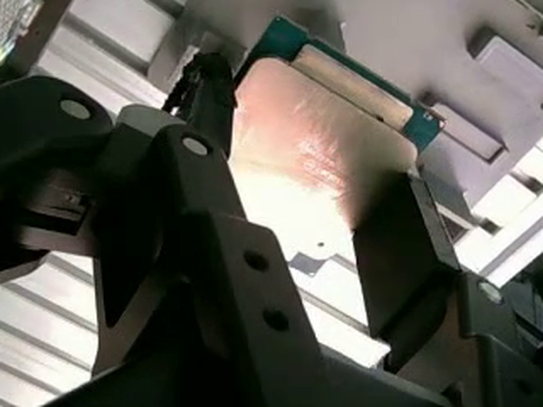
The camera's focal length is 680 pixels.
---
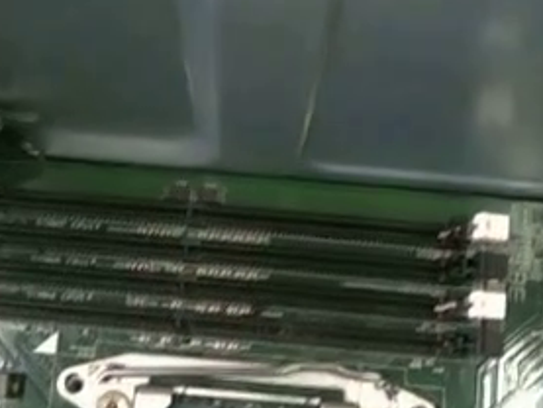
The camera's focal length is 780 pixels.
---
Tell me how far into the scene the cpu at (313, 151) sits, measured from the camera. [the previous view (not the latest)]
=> 15.0 centimetres.
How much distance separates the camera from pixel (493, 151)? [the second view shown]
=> 20.2 centimetres.
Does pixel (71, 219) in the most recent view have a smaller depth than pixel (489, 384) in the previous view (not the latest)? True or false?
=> False.
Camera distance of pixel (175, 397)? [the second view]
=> 20.4 centimetres.
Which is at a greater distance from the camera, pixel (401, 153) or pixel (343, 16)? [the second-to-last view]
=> Pixel (343, 16).
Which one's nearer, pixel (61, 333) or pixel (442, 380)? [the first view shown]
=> Pixel (442, 380).
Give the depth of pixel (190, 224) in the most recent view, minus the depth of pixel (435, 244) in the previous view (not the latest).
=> 8.6 centimetres.
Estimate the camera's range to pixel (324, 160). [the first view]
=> 15.1 centimetres.
